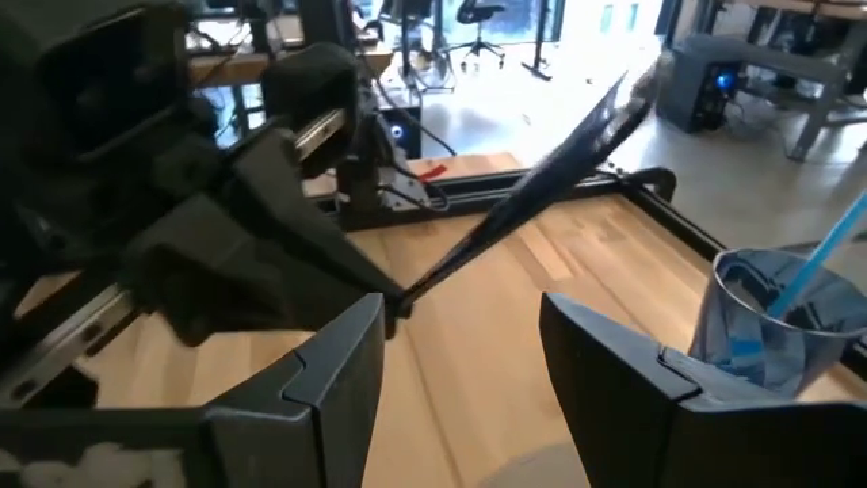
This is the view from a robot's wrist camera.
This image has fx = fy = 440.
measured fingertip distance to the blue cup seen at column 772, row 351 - 0.27 metres
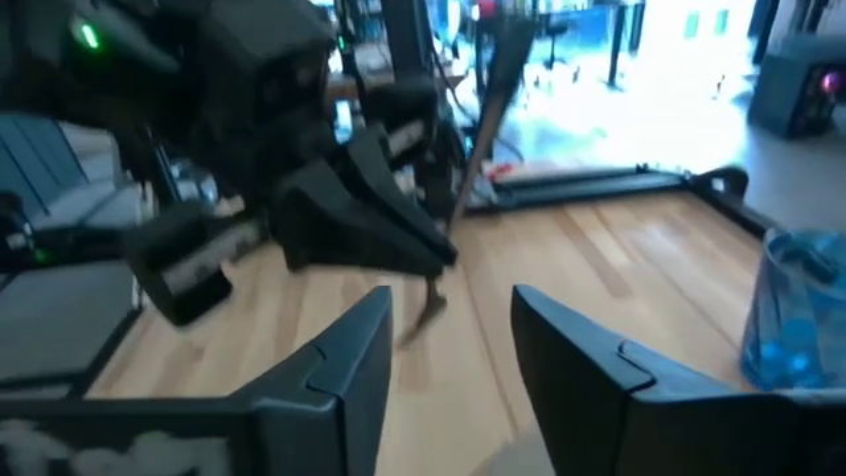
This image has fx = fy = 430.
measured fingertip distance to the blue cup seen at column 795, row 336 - 0.32 metres
